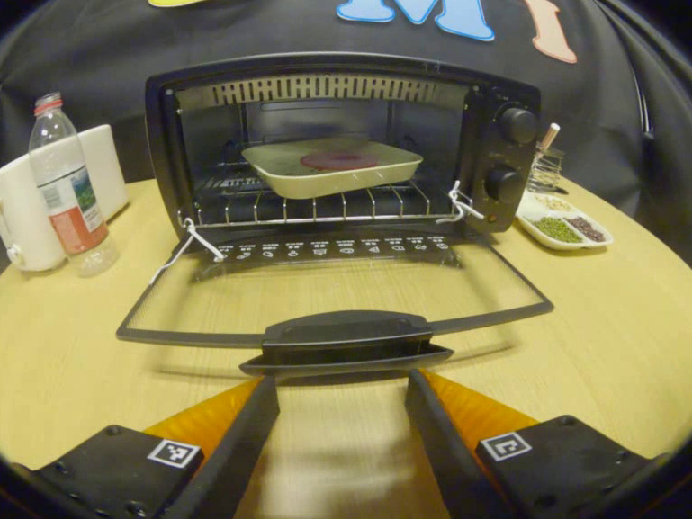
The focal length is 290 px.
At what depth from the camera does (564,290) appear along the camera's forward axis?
0.231 m

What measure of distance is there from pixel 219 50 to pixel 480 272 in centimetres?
59.6

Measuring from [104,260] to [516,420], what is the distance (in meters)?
0.399

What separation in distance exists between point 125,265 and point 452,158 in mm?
377

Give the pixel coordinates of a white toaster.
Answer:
(17,208)

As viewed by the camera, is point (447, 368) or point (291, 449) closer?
point (291, 449)

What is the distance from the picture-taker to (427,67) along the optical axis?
0.570 ft

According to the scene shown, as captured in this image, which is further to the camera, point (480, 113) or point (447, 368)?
point (480, 113)

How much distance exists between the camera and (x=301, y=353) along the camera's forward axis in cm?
14.4

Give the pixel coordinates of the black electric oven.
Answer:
(332, 147)

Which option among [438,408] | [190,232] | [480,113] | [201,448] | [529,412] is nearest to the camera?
[201,448]

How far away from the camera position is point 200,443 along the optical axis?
73 mm

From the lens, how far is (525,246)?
0.978 feet

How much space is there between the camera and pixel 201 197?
10.14 inches

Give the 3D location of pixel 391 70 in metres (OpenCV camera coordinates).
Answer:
(0.038, -0.165, 0.175)

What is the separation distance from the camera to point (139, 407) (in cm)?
13.0

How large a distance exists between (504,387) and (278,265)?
0.219 meters

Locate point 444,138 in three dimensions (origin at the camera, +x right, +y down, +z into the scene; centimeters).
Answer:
(10.1, -13.8, 25.4)

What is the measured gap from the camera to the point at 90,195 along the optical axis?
0.219m
